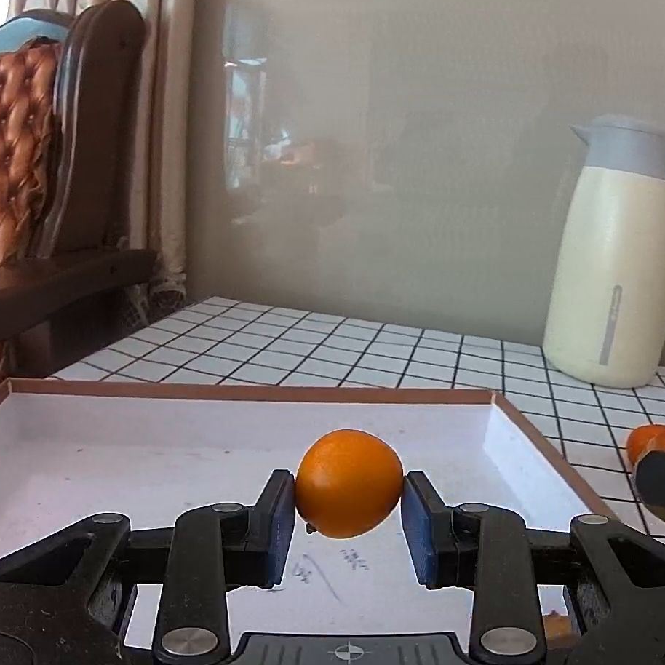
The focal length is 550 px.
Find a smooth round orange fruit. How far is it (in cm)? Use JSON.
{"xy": [348, 476], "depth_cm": 14.6}
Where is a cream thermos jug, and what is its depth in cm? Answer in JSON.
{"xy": [614, 282], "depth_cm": 48.4}
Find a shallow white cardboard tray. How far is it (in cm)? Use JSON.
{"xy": [49, 453], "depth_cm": 31.5}
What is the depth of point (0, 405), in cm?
29.6
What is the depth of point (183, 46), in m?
0.631
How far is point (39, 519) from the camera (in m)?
0.257
